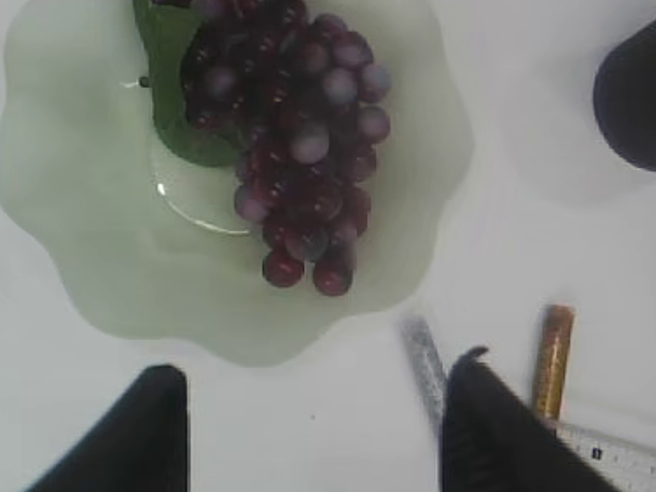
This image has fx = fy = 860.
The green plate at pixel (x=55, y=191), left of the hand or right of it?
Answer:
Left
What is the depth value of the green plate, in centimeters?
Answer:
~39.8 centimeters
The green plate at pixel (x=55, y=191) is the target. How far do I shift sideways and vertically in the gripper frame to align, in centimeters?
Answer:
Left by 11.8 centimeters and down by 6.7 centimeters
